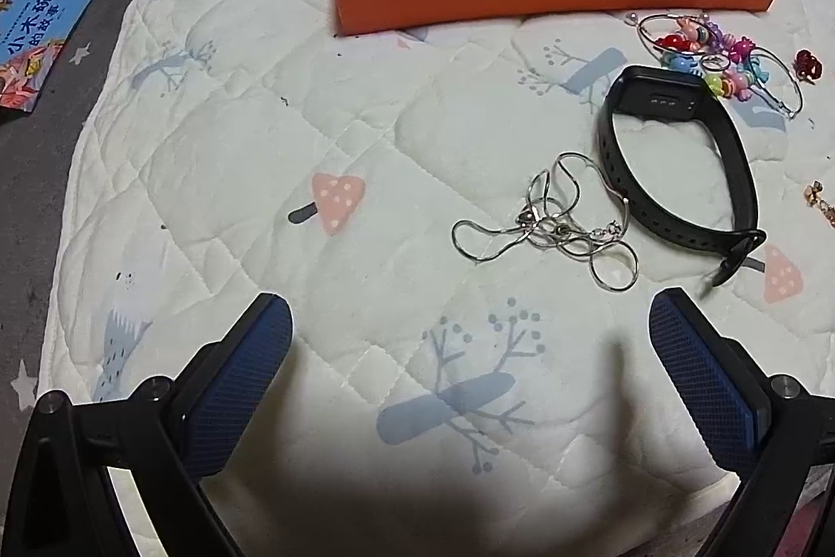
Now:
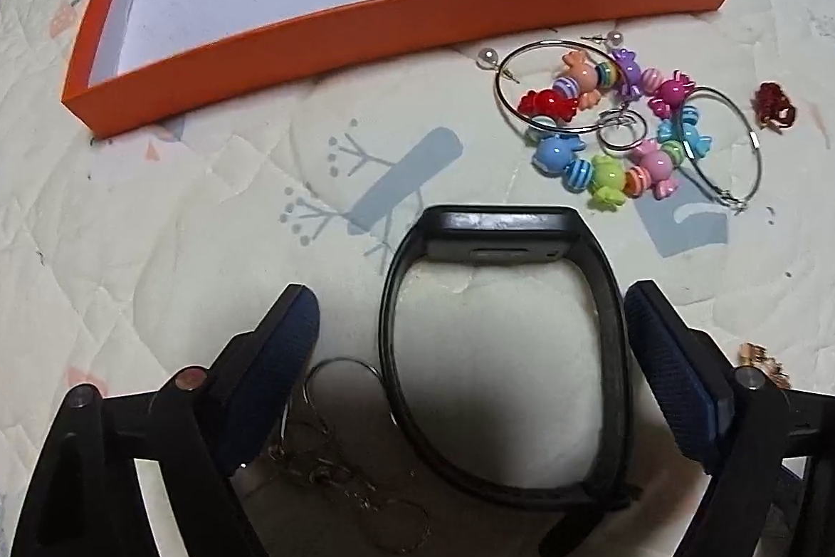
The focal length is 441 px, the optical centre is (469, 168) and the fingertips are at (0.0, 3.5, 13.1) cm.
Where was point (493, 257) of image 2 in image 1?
[658, 107]
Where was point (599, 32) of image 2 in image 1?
[694, 14]
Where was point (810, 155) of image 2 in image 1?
out of view
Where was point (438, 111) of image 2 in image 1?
[608, 40]
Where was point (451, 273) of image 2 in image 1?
[632, 120]
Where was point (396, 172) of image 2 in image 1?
[590, 66]
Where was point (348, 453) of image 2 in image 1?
[576, 220]
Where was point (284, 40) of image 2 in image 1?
out of view
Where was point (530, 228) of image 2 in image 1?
[682, 83]
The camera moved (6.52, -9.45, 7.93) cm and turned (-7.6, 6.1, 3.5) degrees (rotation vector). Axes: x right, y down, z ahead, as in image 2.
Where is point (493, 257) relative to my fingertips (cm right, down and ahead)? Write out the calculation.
Same point in image 1: (658, 107)
Lens distortion: small
Corrected for the turn = (658, 107) rotated by (7.6, -6.1, -3.5) degrees = (603, 39)
Shift in y = 39 - 257 = -218 px
Pixels from centre = 39 - 168 = -129 px
Depth = (focal length · move down - pixels from centre · move ahead) / shift = (441 · (-9.45) - (-129) · 7.93) / (-218) = (-4167.45 - (-1022.97)) / (-218) = -3144.48 / (-218) = 14.4 cm
Right of the camera = (x - centre x) · depth / focal length = (493 - 469) · 14.4 / 441 = 0.8 cm
Down from the camera = (y - centre y) · depth / focal length = (257 - 168) · 14.4 / 441 = 2.9 cm
From the fingertips = (right, down, depth) - fingertips = (0.8, 2.9, 14.4) - (0.0, 3.5, 13.1) = (0.8, -0.6, 1.3) cm
Would the fingertips close on that exact spot? maybe
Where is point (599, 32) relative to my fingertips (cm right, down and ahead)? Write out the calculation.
Same point in image 1: (694, 14)
Lens distortion: too large to triangulate
Depth ≈ 19.7 cm
Right of the camera ≈ 6.2 cm
Down from the camera ≈ -6.5 cm
From the fingertips = (right, down, depth) - fingertips = (6.2, -6.5, 19.7) - (0.0, 3.5, 13.1) = (6.2, -10.0, 6.6) cm
Would the fingertips close on that exact spot? no
